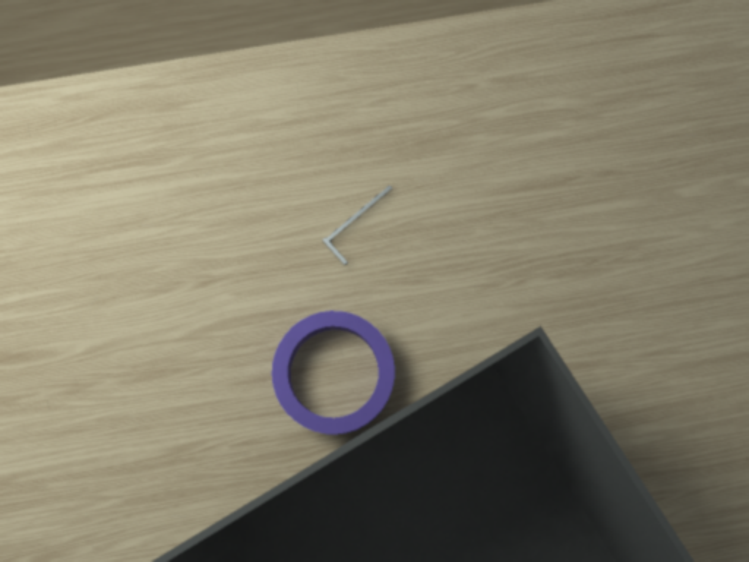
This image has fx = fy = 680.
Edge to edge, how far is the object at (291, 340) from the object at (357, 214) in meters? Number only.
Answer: 0.045
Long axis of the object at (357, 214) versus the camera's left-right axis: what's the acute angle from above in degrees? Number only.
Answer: 42
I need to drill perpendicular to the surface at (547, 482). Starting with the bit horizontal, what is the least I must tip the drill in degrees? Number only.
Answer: 90
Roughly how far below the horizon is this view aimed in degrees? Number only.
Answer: 77
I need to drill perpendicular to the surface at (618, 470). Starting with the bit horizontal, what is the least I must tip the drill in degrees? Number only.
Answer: 1
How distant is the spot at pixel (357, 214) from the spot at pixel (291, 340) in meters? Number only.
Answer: 0.130
